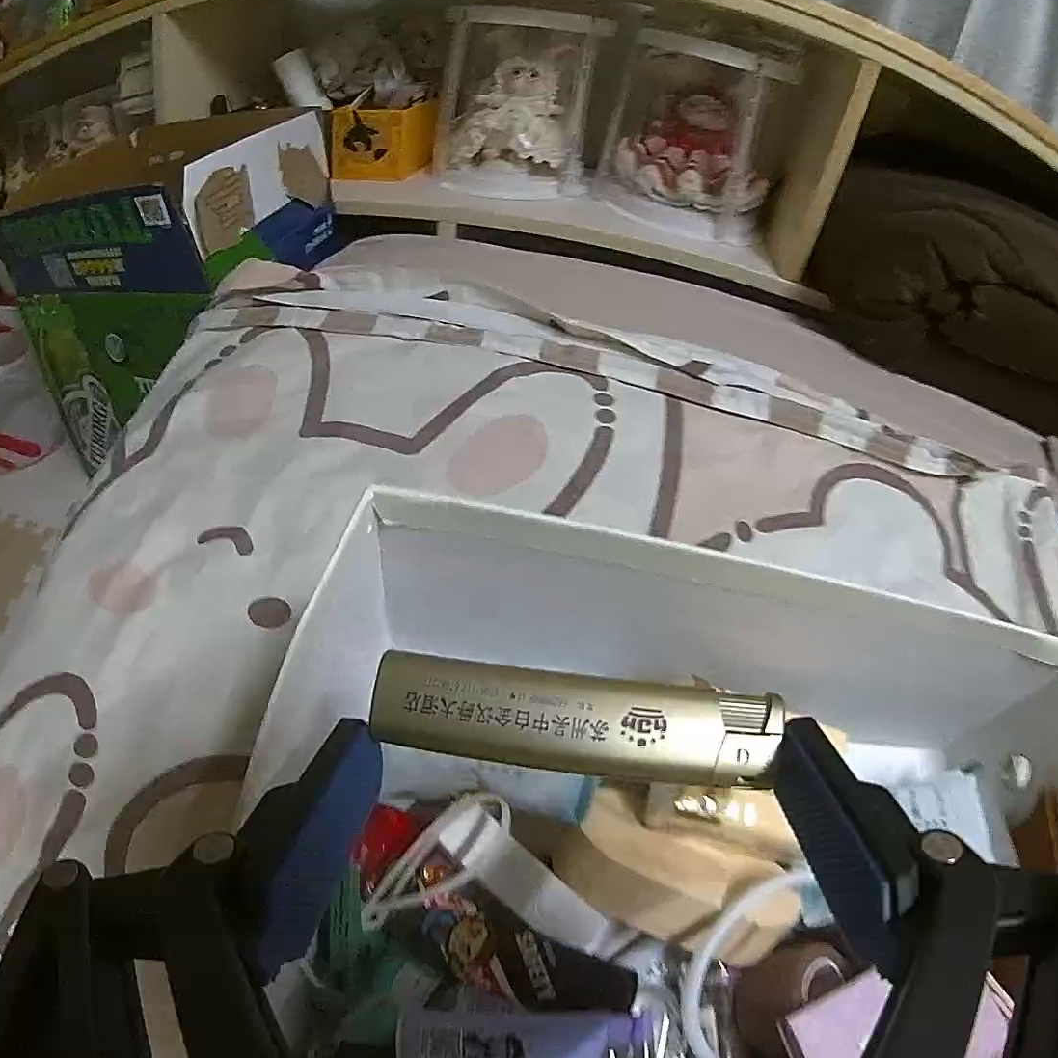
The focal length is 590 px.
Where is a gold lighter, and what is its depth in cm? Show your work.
Position in the image: (611, 728)
Edges: (571, 771), (582, 675)
Size in the image = √((582 − 571)² + (771 − 675)²) = 97 px
Physical size ≈ 1.8 cm
Depth = focal length × physical size ÷ size in the image = 590 × 1.8 ÷ 97 = 10.9 cm
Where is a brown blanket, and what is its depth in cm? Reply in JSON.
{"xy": [960, 288], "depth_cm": 39.0}
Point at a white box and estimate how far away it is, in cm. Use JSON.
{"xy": [423, 572], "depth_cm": 18.7}
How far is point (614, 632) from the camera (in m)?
0.202
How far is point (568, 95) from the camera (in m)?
0.450
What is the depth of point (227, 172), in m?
0.310
